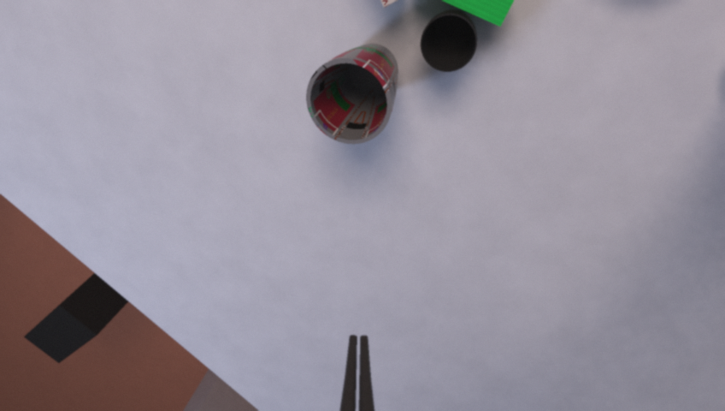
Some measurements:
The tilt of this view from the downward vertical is 34°.
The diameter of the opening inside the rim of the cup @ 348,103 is 7 cm.
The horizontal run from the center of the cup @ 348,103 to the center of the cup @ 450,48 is 9 cm.
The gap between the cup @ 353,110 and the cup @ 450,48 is 3 cm.
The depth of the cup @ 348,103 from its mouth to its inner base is 10 cm.
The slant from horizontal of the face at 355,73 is 0°.
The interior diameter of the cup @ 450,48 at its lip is 5 cm.
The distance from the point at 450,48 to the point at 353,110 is 11 cm.
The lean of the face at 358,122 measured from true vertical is 5°.
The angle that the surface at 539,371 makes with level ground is 0°.
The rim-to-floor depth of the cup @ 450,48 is 5 cm.
